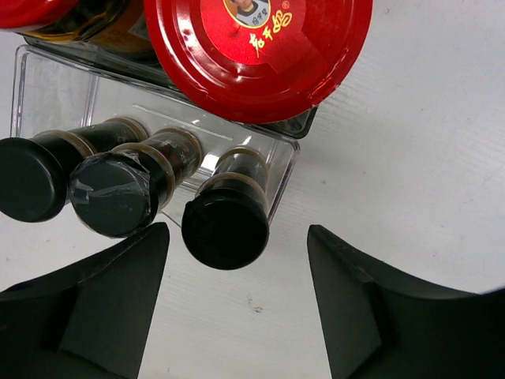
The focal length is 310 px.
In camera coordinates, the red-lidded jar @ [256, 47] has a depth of 3.5 inches.
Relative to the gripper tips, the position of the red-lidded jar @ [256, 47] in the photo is higher.
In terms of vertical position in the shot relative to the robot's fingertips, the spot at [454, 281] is further down.
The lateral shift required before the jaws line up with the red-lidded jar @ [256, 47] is 0.3 inches right.
